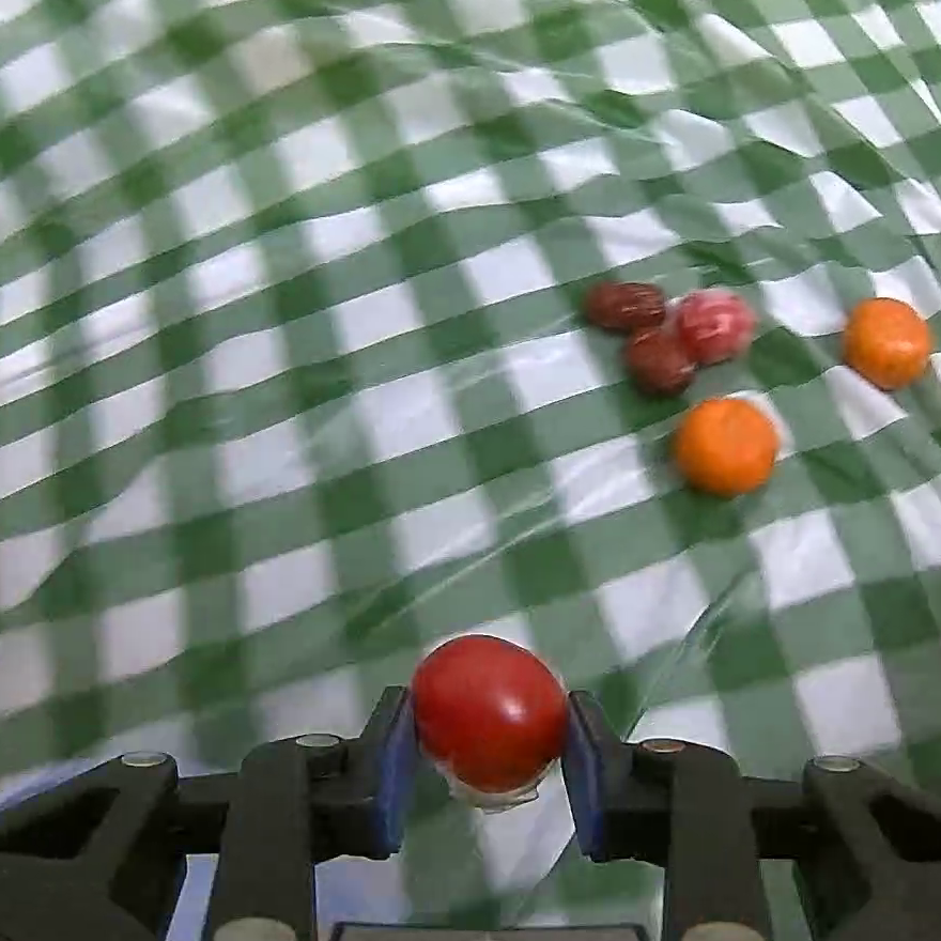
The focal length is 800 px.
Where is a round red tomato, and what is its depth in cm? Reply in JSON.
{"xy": [489, 711], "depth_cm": 13.9}
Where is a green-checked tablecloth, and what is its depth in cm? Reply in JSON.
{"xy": [198, 337], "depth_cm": 34.6}
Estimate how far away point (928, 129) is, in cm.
34.7
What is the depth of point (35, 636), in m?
0.28
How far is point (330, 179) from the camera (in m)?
0.37
